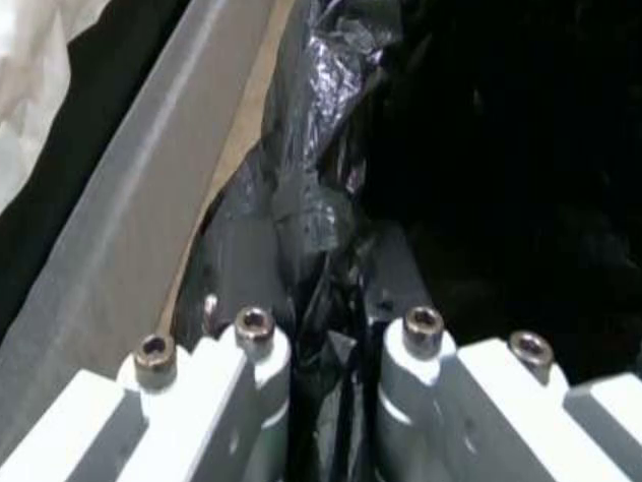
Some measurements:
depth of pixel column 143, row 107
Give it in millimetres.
I'd say 577 mm.
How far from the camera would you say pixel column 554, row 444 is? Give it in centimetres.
Close to 7.4 cm.
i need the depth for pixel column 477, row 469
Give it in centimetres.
Looks like 8.6 cm.
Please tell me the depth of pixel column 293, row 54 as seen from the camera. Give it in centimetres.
Looks like 13.1 cm.
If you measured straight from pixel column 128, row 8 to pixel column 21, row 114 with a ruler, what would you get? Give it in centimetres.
Close to 27.7 cm.
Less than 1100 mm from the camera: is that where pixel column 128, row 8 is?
Yes
